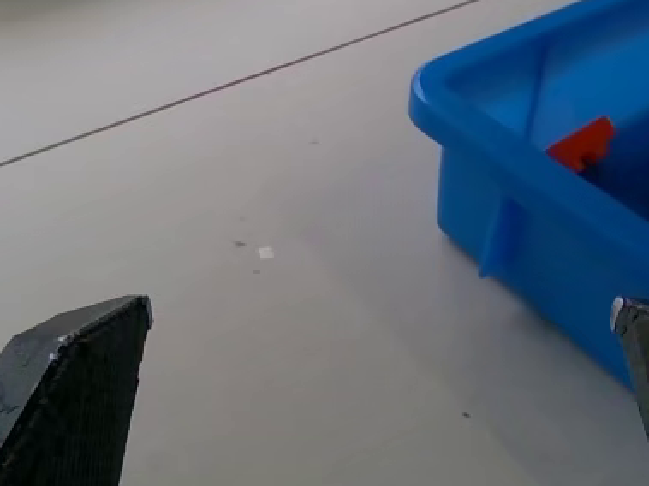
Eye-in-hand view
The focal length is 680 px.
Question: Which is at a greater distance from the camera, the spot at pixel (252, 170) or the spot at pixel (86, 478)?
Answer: spot at pixel (252, 170)

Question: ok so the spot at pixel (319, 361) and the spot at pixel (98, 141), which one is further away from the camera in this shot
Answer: spot at pixel (98, 141)

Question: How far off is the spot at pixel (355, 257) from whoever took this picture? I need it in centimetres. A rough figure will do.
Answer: 23

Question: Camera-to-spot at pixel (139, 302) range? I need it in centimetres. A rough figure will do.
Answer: 10

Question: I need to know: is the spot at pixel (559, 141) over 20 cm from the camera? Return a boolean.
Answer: True

